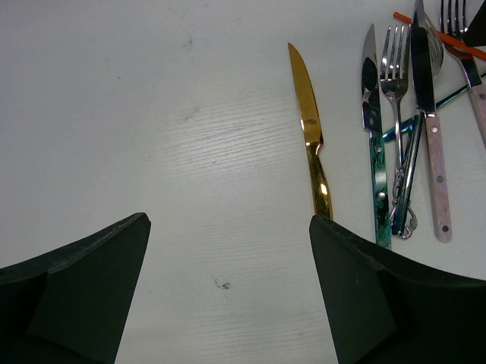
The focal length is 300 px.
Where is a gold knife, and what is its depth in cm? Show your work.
Position in the image: (310, 129)
Edges: (302, 132), (321, 128)
Size in the image = sqrt((321 - 302)^2 + (132 - 128)^2) = 19 px
True size ≈ 2.0 cm
Distance = focal length * true size / size in the image = 300 * 2.0 / 19 = 31.6 cm
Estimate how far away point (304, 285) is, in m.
0.291
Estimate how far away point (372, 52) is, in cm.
30.1
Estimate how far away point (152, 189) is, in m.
0.329
